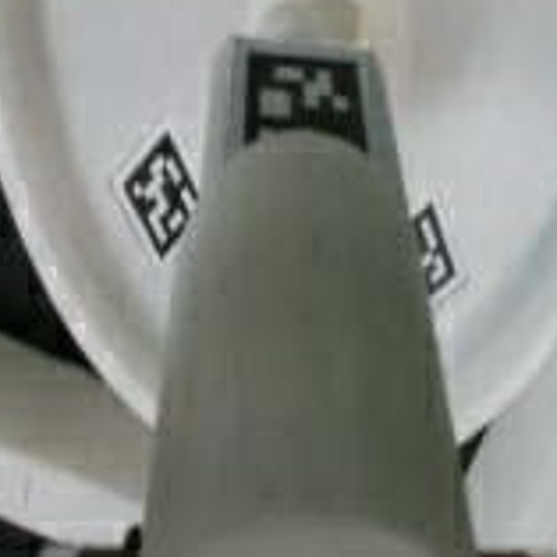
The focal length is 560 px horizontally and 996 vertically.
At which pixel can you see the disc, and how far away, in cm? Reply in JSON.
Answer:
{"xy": [108, 147], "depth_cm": 17.9}

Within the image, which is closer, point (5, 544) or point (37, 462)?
point (37, 462)

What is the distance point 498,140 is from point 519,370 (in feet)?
0.156

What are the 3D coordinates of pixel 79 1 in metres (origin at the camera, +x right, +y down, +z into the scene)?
(-0.058, -0.046, 0.163)

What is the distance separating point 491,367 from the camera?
0.202 metres

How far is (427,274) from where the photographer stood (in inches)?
7.84

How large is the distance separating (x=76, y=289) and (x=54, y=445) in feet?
0.106

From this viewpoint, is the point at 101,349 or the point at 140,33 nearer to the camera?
the point at 140,33

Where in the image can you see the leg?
[303, 360]

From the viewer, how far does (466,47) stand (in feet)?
0.564

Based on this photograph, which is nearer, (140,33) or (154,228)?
(140,33)

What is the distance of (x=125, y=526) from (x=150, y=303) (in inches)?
1.78

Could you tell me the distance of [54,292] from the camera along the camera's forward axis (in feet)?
0.598

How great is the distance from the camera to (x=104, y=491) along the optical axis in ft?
0.632

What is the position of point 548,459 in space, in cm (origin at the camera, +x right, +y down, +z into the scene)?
(9.1, 3.4, 19.3)

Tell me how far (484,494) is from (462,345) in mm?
37

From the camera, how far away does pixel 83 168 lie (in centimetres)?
18.1

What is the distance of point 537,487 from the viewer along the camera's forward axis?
196 millimetres

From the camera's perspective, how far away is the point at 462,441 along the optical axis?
226mm
